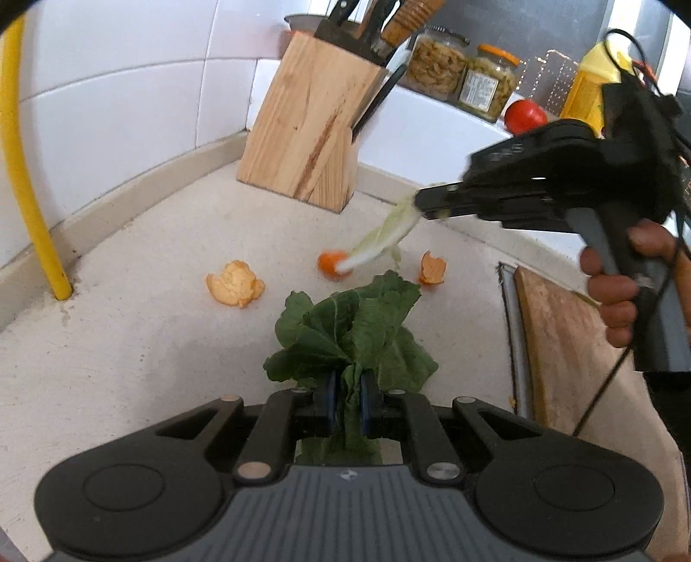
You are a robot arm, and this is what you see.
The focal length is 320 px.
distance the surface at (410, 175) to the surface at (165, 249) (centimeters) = 34.3
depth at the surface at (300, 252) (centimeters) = 32.1
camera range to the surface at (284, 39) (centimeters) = 40.2
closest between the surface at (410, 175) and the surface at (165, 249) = surface at (165, 249)
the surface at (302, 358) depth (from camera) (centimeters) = 13.4
